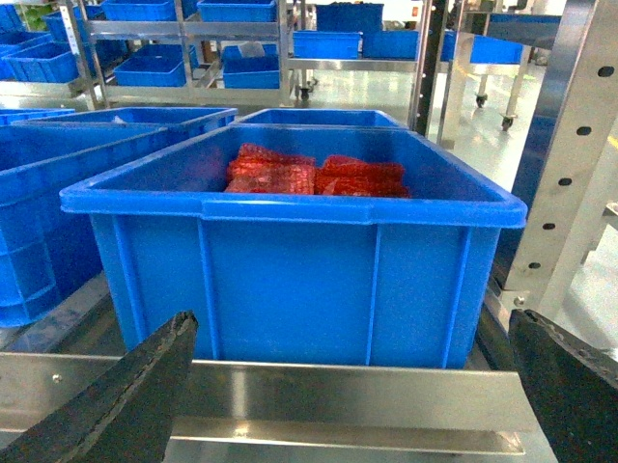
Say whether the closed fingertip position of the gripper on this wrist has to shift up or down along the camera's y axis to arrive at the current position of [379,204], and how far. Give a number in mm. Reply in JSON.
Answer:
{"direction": "up", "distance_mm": 45}

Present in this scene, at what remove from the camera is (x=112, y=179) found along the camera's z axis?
0.338 metres

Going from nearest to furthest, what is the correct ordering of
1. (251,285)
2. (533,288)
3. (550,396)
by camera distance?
(550,396), (251,285), (533,288)

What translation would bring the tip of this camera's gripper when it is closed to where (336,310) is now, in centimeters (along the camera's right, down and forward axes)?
(0.8, 3.6, 21.7)

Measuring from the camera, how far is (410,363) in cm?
33.5

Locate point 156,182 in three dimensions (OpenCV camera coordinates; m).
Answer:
(-0.169, -0.059, 0.411)

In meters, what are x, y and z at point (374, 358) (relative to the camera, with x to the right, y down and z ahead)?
(0.050, 0.104, 0.335)

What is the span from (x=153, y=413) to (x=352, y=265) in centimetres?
22.9

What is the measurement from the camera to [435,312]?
12.26 inches

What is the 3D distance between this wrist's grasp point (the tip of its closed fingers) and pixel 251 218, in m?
0.181

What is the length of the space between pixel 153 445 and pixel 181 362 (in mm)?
17

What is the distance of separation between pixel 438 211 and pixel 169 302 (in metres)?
0.229

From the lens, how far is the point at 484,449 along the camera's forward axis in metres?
0.347

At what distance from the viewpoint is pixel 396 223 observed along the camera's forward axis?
0.266 metres

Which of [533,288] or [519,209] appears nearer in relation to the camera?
[519,209]

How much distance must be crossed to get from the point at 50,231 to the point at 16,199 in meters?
0.055

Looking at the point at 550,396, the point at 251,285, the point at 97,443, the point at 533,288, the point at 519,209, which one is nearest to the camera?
the point at 97,443

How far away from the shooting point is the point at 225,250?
298 mm

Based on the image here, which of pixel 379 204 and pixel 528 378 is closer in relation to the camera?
pixel 528 378

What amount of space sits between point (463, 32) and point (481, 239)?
0.812 meters

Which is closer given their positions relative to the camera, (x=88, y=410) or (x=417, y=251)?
(x=88, y=410)

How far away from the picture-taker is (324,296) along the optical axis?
1.026ft

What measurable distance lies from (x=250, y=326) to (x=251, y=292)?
0.035 meters

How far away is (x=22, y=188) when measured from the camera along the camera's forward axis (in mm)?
374

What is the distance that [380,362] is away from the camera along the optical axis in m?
0.336

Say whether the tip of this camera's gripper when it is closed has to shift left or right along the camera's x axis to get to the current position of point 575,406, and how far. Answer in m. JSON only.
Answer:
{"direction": "right", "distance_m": 0.044}

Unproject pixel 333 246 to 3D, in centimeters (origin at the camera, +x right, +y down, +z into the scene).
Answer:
(1.3, 0.6, 29.1)
